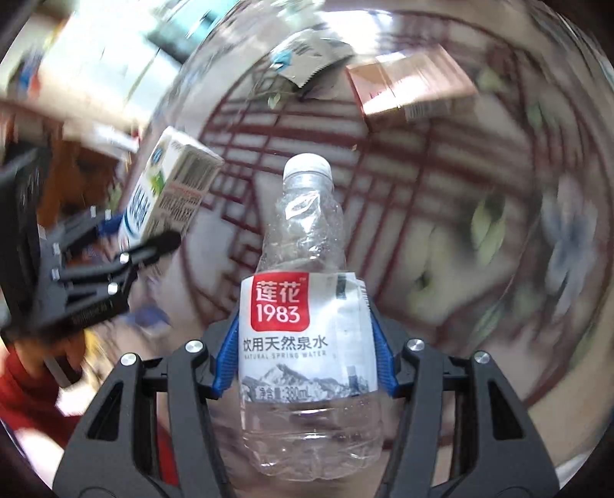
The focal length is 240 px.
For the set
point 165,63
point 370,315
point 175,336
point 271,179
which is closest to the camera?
point 370,315

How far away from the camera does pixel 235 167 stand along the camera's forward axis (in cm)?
20.6

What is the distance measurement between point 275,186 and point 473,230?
0.148 meters

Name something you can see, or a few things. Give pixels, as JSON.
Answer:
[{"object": "clear bottle", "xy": [307, 306]}]

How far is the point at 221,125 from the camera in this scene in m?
0.229

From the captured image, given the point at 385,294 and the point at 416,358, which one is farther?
the point at 385,294

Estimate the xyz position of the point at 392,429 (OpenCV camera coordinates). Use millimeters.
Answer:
(61, 133, 117)

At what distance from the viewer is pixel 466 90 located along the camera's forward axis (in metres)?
0.110

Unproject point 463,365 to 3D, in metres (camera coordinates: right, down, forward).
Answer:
(0.061, 0.048, 0.066)

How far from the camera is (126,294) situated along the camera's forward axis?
10.4cm

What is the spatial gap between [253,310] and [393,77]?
173 millimetres

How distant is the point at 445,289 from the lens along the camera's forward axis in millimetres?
123

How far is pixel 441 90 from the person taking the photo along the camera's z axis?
11.7 cm

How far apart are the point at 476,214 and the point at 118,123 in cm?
227.8

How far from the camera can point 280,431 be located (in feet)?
0.227

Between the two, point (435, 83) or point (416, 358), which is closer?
point (416, 358)

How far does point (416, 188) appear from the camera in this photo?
0.457 feet

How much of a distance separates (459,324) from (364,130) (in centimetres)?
15.0
